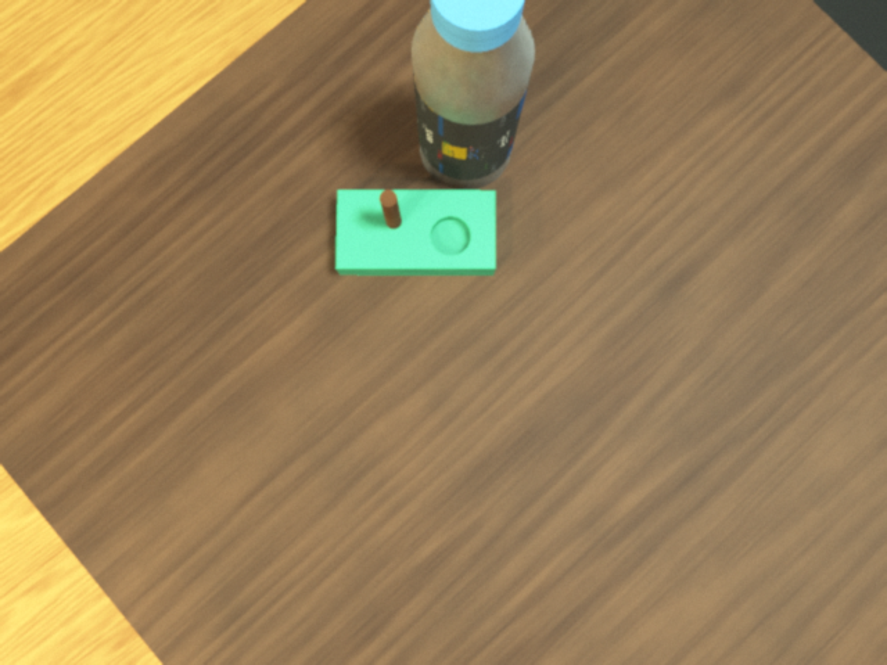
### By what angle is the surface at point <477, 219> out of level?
Around 0°.

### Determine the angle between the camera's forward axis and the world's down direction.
Around 7°.

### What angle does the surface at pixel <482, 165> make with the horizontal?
Around 90°.

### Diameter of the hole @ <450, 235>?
Around 0.7 in.

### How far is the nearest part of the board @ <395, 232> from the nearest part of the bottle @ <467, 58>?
Around 0.2 in.

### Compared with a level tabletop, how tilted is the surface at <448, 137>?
Around 90°.

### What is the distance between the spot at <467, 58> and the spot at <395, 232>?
Around 4.2 in.

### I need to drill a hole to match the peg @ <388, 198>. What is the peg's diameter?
Around 0.3 in.

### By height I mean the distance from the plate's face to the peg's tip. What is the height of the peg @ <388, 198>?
Around 1.3 in.

